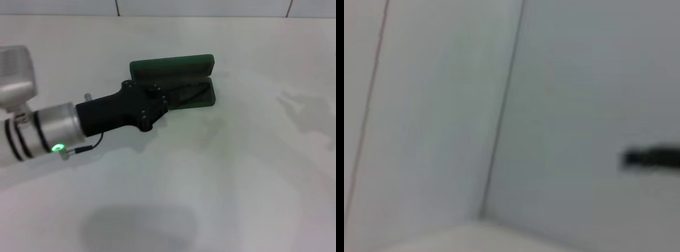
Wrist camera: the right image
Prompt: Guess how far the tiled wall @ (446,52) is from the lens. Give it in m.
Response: 0.666 m

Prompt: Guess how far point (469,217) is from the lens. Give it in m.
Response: 0.865 m

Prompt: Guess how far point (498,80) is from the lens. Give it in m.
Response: 0.851 m

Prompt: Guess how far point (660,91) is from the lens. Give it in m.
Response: 0.773 m

